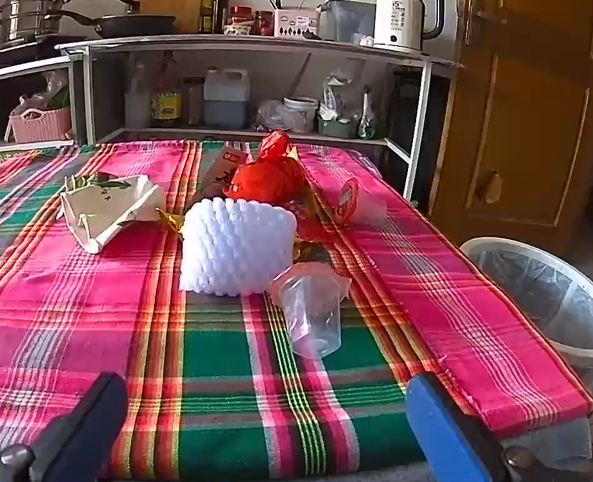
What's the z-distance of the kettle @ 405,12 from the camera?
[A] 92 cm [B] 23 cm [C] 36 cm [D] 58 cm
A
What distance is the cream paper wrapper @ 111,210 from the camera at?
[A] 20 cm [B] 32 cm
B
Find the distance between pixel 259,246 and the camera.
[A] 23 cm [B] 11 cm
A
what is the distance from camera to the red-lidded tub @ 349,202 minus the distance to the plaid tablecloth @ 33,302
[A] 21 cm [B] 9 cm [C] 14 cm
C
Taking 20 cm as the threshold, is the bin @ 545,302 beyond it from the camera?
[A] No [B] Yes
B
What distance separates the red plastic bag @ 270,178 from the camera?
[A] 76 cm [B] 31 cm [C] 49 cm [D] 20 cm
B
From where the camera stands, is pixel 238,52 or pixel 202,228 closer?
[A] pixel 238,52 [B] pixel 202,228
B
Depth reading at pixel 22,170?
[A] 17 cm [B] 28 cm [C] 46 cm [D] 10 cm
C
